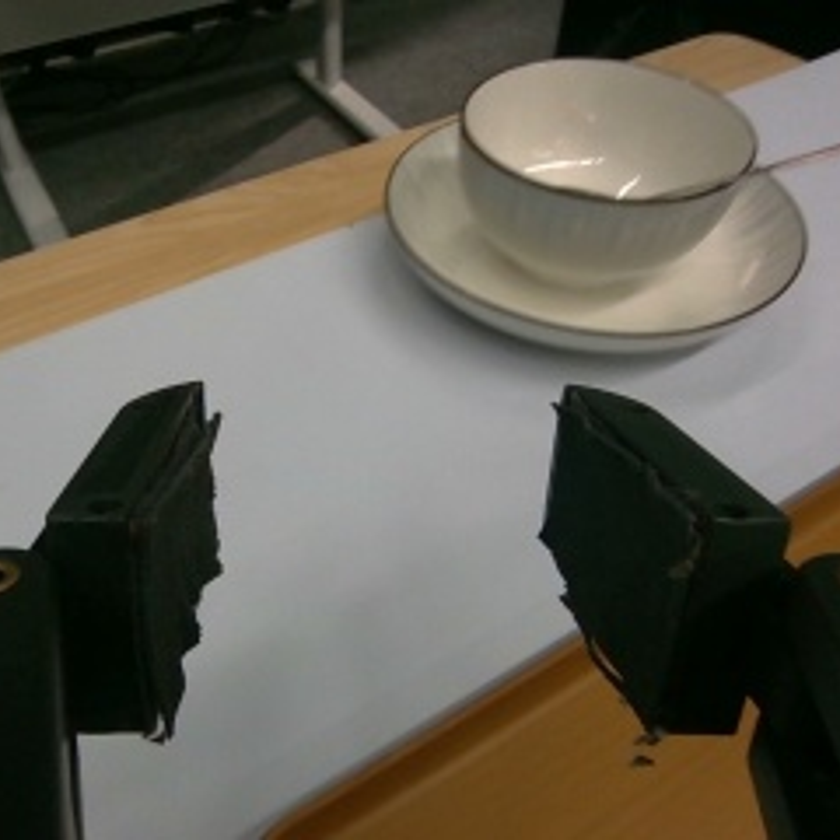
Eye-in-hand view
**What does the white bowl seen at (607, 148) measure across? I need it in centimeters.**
11.0 cm.

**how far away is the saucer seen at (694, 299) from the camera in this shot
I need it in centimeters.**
32.5 cm.

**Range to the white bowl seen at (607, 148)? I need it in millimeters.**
348 mm.

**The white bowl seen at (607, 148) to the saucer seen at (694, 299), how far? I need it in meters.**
0.082 m.

